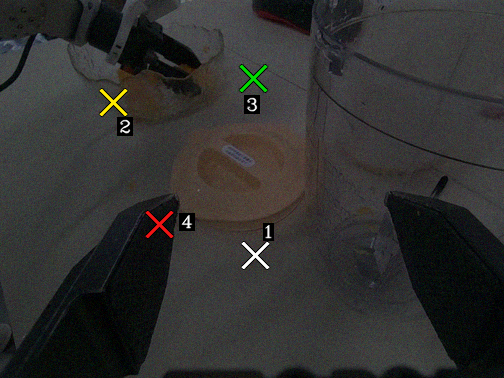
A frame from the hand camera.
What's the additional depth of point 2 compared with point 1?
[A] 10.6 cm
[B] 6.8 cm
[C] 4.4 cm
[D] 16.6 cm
[A]

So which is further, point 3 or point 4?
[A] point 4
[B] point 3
[B]

